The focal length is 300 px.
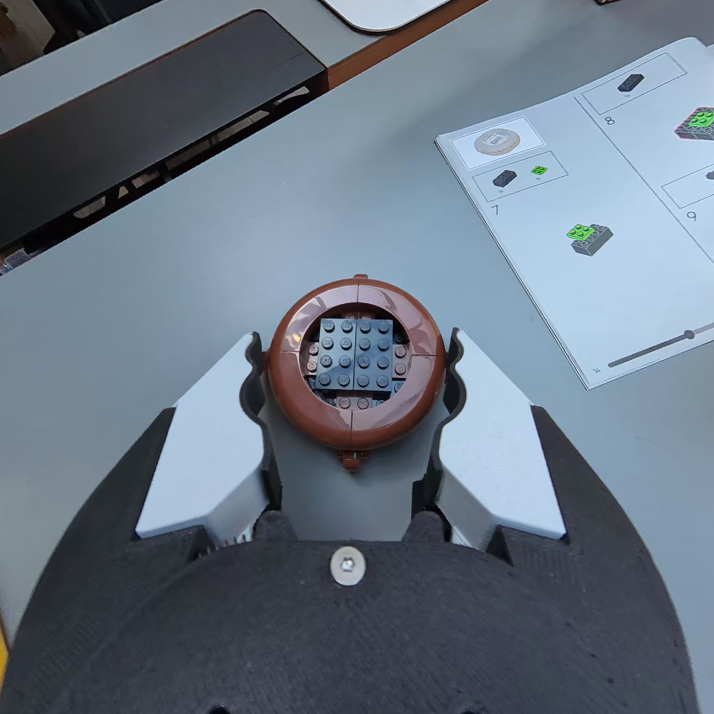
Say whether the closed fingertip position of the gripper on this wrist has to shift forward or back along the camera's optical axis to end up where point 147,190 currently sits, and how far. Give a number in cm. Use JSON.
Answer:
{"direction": "forward", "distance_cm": 5.4}

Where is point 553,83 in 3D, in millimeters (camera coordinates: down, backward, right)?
(-187, -204, 134)

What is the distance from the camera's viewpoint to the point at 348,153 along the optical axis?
7.70 inches

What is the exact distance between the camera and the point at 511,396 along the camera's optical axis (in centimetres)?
9.1

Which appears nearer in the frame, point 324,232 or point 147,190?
point 324,232

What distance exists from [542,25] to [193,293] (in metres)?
0.315

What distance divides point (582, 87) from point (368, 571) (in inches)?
11.95

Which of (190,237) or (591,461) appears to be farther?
(190,237)

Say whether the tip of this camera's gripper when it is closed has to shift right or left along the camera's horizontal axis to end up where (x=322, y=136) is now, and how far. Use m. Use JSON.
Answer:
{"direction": "left", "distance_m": 0.022}

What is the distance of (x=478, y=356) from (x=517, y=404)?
26 millimetres

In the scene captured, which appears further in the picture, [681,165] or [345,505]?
[681,165]

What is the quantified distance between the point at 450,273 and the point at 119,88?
0.279 m

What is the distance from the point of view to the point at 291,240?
0.179m

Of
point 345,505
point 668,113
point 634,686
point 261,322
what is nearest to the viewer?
point 634,686

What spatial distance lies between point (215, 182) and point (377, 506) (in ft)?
0.702

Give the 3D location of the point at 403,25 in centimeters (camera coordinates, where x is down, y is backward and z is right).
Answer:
(-24.8, -22.4, 3.5)

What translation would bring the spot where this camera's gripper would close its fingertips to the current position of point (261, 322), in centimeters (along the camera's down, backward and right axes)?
(-0.5, -1.2, -5.2)

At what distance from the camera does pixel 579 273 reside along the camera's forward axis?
164 mm

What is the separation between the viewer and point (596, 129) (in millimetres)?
190

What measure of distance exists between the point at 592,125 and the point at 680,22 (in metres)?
0.126

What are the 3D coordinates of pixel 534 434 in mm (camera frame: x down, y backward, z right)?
(20, -78, 46)

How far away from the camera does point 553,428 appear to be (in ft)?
0.264

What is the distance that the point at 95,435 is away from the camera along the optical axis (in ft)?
0.493

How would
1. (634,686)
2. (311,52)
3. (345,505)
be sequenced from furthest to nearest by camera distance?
(311,52), (345,505), (634,686)

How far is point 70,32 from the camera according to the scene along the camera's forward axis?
71.4 cm

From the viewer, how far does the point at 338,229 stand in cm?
17.9

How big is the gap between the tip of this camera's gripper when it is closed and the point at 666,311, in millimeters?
161
